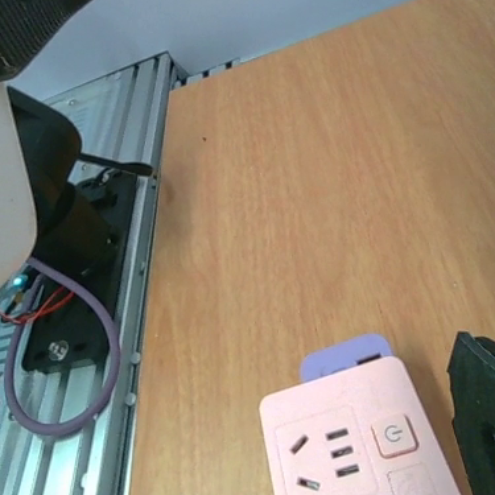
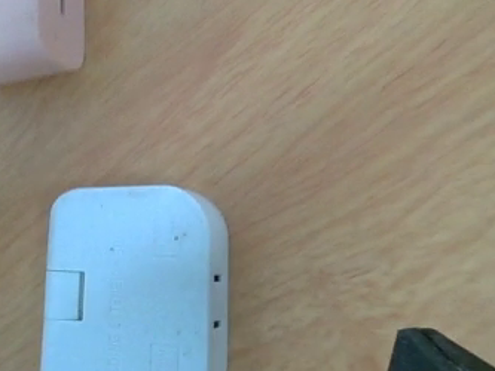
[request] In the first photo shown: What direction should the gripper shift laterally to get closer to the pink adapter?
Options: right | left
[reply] right
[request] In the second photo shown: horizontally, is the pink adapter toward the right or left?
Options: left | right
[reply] left
